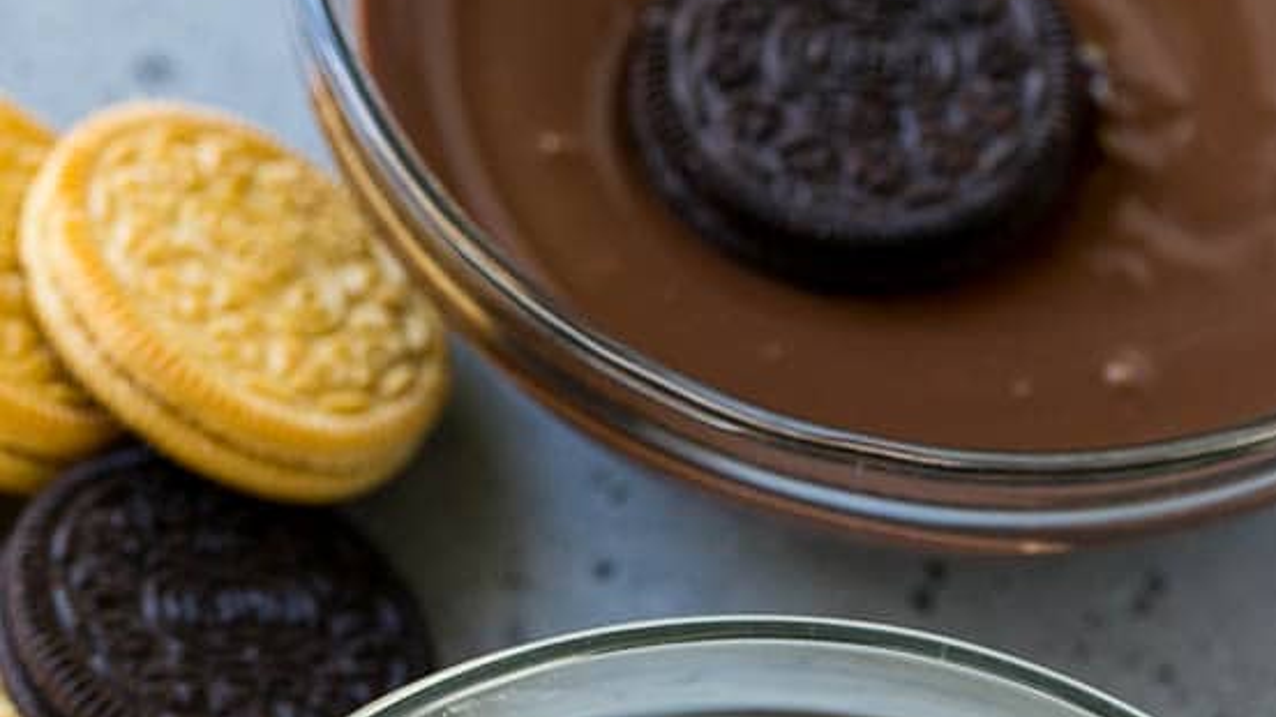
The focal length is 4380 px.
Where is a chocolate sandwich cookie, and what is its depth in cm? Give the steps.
Location: (857, 93)
Endpoints: (631, 61), (1087, 121)
Apparent size = sqrt((1087 - 631)**2 + (121 - 61)**2) = 460 px
Physical size ~ 4.7 cm
Distance from the camera = focal length * physical size / apparent size = 4380 * 4.7 / 460 = 44.8 cm
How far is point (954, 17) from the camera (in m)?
0.449
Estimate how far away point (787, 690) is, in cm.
41.0
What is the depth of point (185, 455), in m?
0.428
